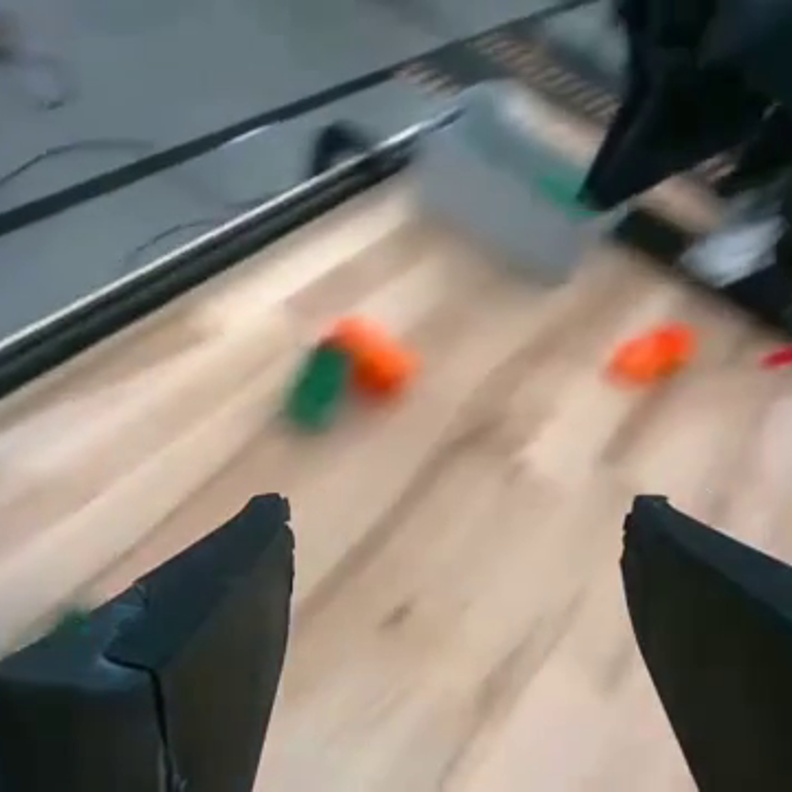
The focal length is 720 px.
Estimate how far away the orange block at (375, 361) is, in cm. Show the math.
Actual size ≈ 6.7 cm
Endpoints: (333, 329), (406, 385)
Size in pixels = √((406 - 333)² + (385 - 329)²) = 92 px
Depth = focal length × actual size / size in pixels = 720 × 6.7 / 92 = 52.4 cm
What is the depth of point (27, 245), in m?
1.687
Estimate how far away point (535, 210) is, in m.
0.612
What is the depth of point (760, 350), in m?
0.667
